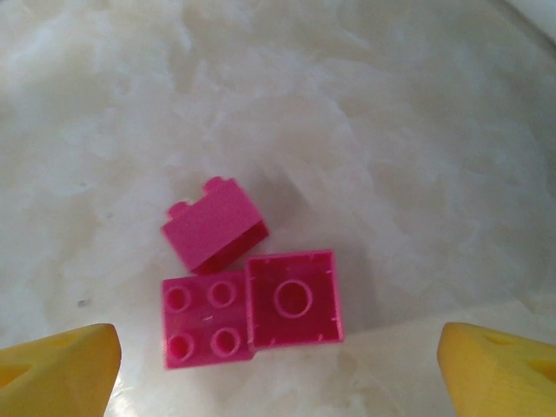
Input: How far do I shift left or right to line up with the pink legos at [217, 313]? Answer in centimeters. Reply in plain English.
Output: The side offset from the fingertips to the pink legos at [217, 313] works out to 2.2 centimeters to the left.
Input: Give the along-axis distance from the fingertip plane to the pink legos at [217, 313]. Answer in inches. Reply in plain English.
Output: For the fingertips to be even with the pink legos at [217, 313], the arm must advance 1.0 inches.
